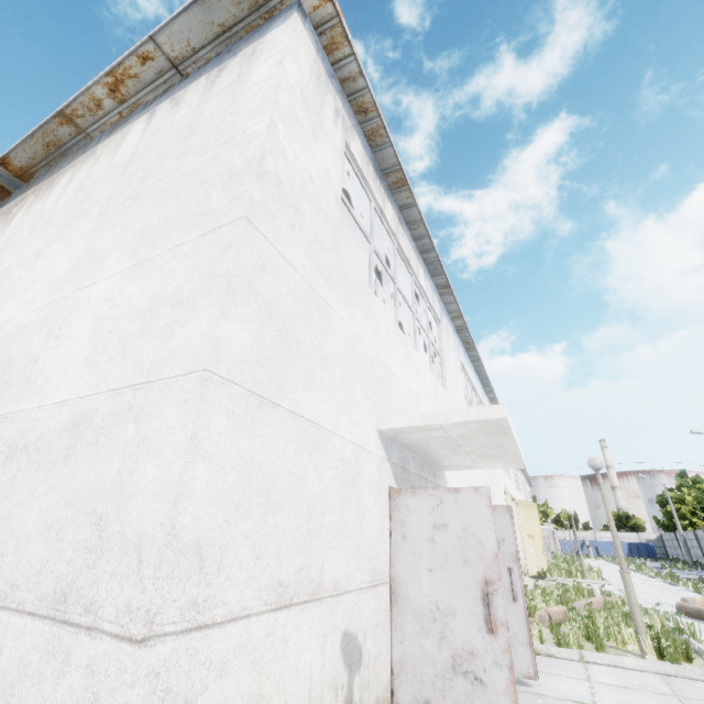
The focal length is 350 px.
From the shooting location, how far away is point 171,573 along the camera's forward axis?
5.72 feet

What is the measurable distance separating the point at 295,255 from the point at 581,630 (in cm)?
947

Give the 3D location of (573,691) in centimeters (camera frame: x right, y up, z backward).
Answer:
(295, -452, -469)

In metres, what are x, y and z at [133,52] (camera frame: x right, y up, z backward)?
(-3.40, 4.66, -5.48)

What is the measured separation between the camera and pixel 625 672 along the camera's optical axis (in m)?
5.47

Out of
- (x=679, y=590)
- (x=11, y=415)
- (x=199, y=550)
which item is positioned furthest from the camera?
(x=679, y=590)

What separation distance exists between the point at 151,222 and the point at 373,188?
381 centimetres

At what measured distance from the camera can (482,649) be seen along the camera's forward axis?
3.33 meters

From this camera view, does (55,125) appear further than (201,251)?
Yes

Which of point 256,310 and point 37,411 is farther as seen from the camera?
point 37,411

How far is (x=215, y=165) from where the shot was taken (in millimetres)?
3502

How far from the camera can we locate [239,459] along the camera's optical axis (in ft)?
7.46

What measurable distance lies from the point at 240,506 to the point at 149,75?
7046mm

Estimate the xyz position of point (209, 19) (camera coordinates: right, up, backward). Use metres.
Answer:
(-2.01, 4.70, -4.97)

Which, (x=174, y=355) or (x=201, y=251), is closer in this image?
(x=174, y=355)

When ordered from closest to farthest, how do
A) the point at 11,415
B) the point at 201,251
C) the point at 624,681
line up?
the point at 201,251, the point at 11,415, the point at 624,681

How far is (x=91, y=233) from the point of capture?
14.4 feet

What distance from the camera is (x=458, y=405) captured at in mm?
9703

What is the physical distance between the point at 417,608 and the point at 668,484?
107194 mm

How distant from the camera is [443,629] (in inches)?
139

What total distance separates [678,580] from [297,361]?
26110mm

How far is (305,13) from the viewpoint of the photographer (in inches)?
186

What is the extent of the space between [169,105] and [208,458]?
5774 millimetres
